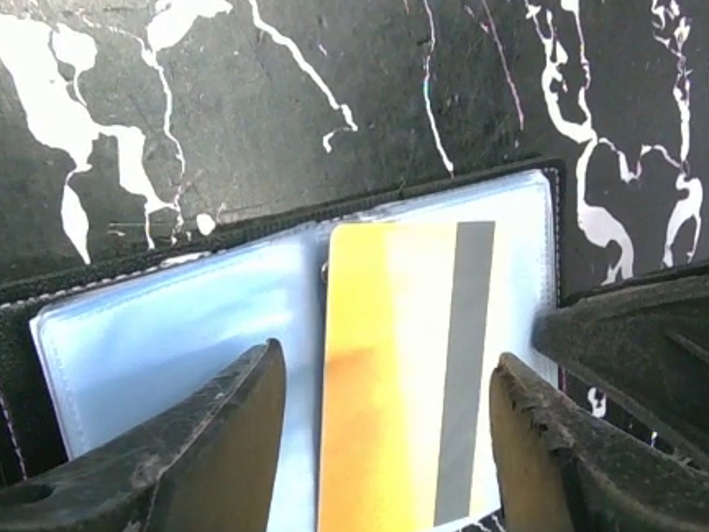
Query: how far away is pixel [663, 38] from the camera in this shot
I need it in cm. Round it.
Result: Roughly 22cm.
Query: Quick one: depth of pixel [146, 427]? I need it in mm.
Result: Roughly 101mm.
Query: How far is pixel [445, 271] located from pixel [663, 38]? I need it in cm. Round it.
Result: Roughly 12cm.
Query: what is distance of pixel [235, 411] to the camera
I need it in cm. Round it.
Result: Roughly 11cm.
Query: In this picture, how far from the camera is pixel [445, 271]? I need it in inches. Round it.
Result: Roughly 7in.
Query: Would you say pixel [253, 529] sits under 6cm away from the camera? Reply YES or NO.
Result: NO.
